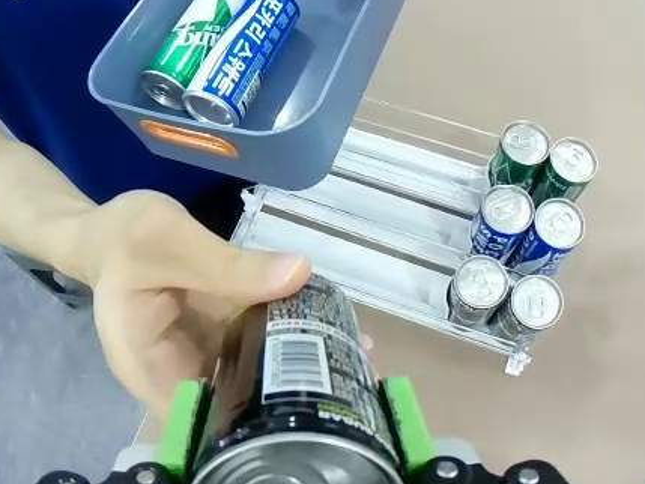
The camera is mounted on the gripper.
range delta the spot at <459, 131> minus the spot at <96, 127>:
151 millimetres
range to the spot at <364, 54>:
407 millimetres
the spot at <277, 193> z distance from camera:
683 millimetres
sensor-to-spot at <597, 281> distance:
604 millimetres
farther from viewpoint the spot at <435, 110> vs the spot at <286, 140>:
the spot at <435, 110>
the spot at <96, 127>–the spot at <459, 131> distance:
448 millimetres
